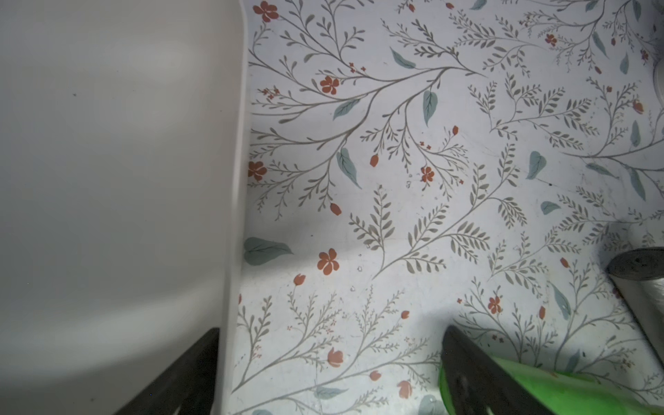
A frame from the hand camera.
- the flowery table cover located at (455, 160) approach depth from the jaw tips: 14cm
- L/R offset from the fingertips to the flowery table cover: 11cm right
- Wrist-cam up/down from the gripper axis toward the flowery table cover: up
